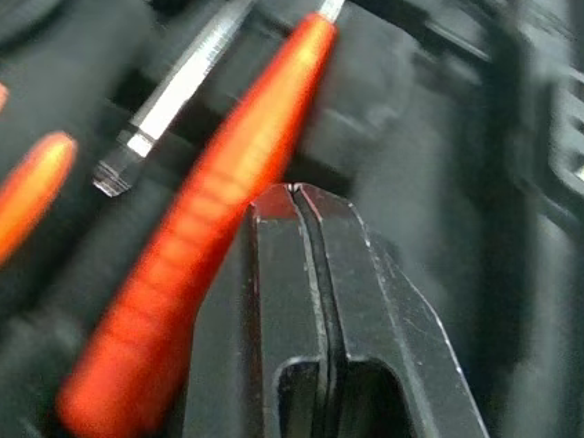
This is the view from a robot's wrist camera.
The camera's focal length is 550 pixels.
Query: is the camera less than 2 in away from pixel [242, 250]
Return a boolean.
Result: false
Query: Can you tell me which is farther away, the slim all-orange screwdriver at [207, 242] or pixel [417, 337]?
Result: The slim all-orange screwdriver at [207, 242] is farther.
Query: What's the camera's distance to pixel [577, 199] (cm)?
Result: Its depth is about 12.6 cm.
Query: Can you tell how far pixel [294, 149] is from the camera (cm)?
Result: 11.9 cm, roughly.
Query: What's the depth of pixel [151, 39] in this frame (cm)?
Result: It's 11.3 cm away.
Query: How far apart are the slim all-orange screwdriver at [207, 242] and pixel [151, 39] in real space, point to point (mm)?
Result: Somewhere around 48 mm.
